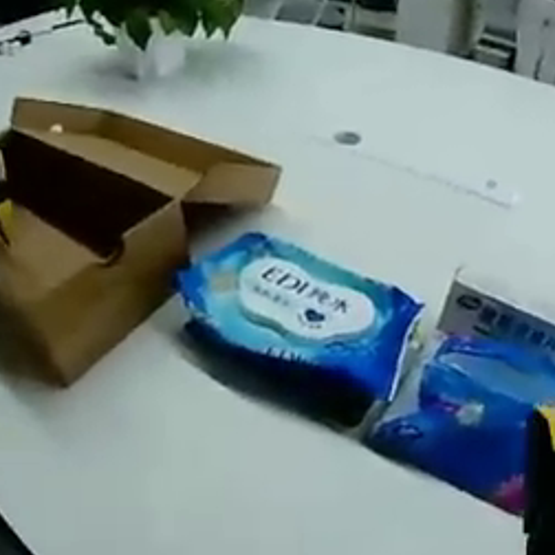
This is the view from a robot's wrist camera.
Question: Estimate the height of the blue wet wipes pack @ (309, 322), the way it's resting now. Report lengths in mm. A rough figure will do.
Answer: 47 millimeters

